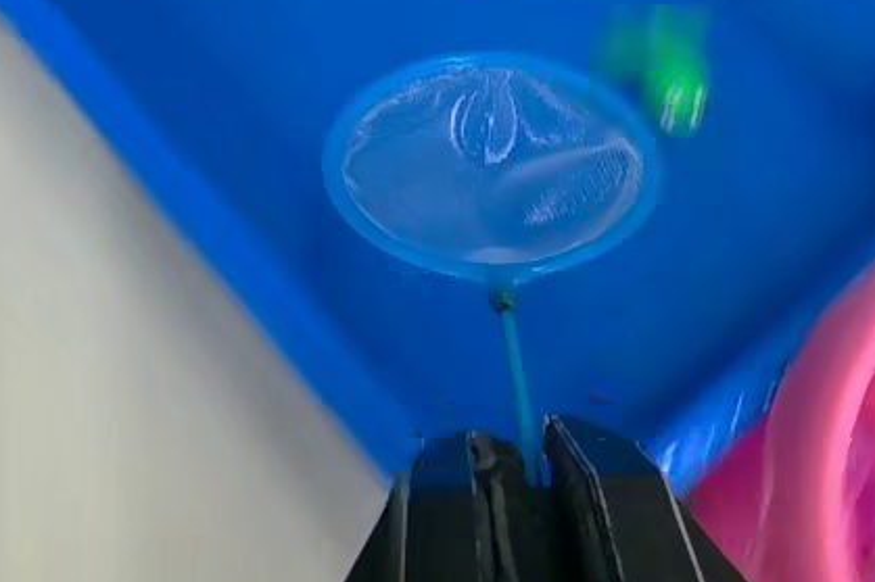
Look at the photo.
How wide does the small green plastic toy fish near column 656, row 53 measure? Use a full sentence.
The physical width of the small green plastic toy fish near column 656, row 53 comes out to 1.2 in.

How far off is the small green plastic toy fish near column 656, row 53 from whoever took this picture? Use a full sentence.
The z-distance from the camera to the small green plastic toy fish near column 656, row 53 is 10.0 in.

